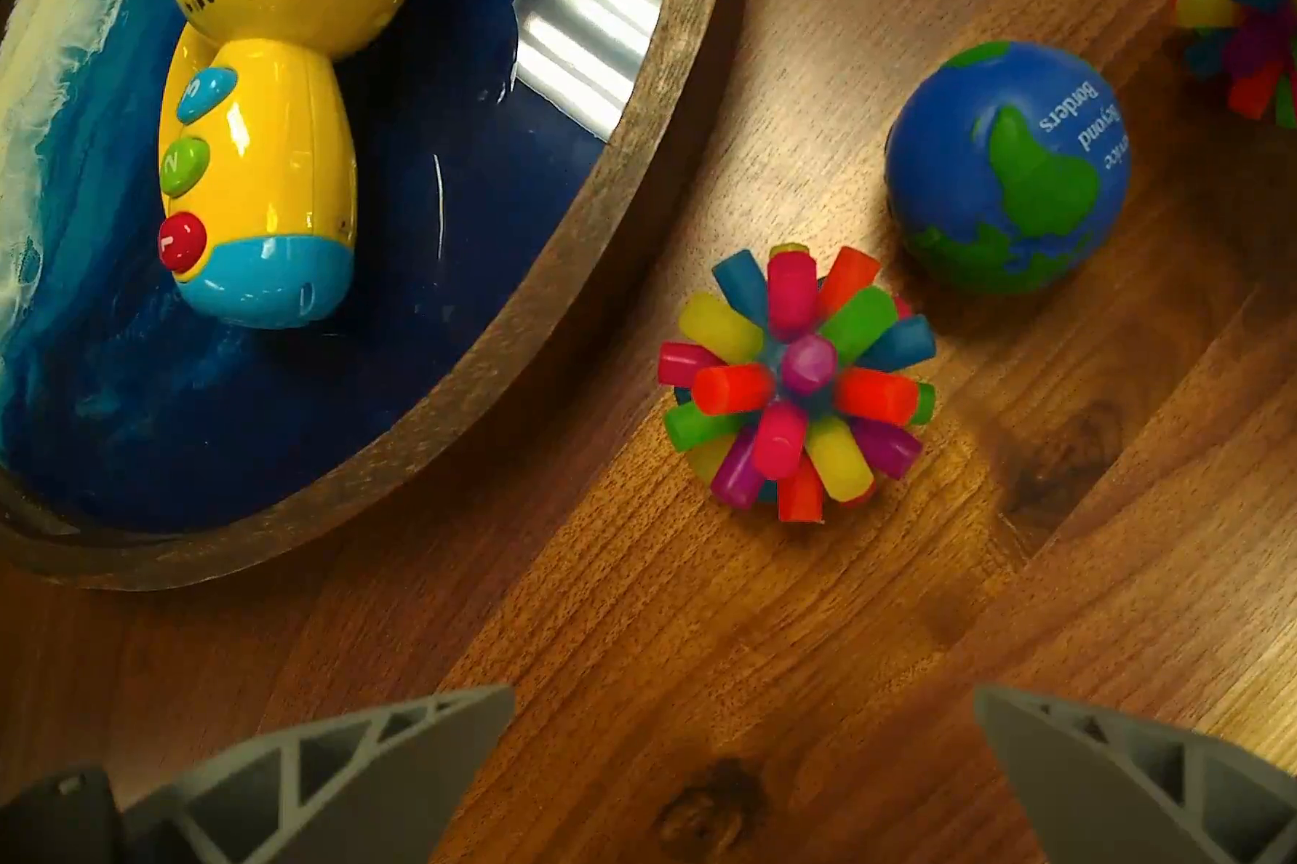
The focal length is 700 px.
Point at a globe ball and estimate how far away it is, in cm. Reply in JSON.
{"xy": [1009, 165], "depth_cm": 15.6}
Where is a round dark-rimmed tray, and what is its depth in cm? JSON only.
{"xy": [617, 206], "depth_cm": 18.1}
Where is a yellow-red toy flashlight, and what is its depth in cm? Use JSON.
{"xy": [264, 105], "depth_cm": 16.8}
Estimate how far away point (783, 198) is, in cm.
22.1
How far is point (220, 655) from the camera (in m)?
0.255
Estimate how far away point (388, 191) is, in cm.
22.0
